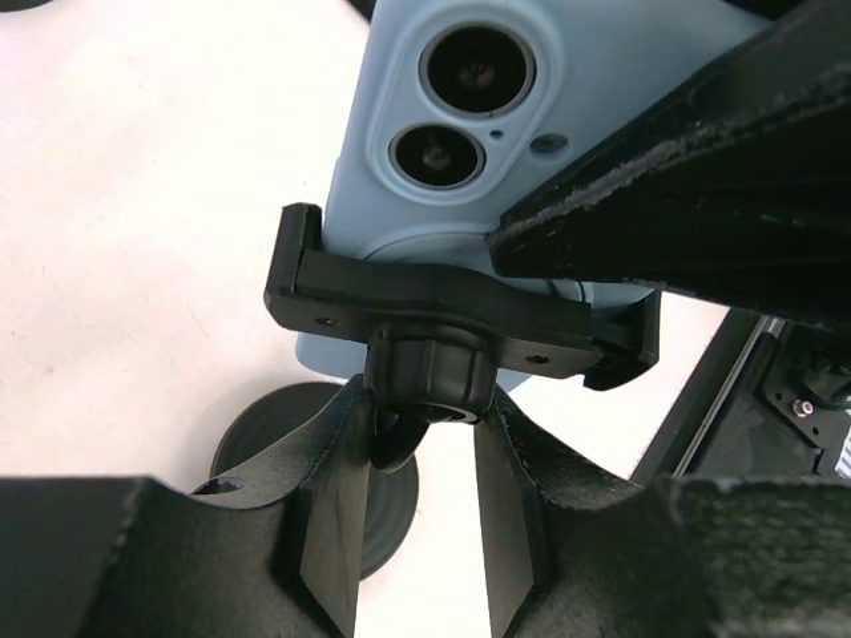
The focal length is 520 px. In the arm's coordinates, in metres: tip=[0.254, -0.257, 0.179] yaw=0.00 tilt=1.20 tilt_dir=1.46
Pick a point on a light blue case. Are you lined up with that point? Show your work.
Light blue case: at (607, 56)
Where the gripper would land if it went straight down: (422, 387)
Error right in the image ≈ 0.000 m
Error up in the image ≈ 0.028 m
Image right, in the arm's axes = (cos(yaw), sin(yaw)) = (cos(0.00), sin(0.00)) = (1.000, 0.000)
Image up, in the arm's axes = (-sin(yaw), cos(yaw)) = (0.000, 1.000)
Move = error right · image right + error up · image up = 0.000 · (1.000, 0.000) + 0.028 · (0.000, 1.000) = (0.000, 0.028) m
New position = tip + move = (0.254, -0.257) + (0.000, 0.028) = (0.254, -0.229) m
Length of the move = √(0.000² + 0.028²) = 0.028 m
Lined up (within 0.02 m)? 0.028 ≥ 0.02, so no
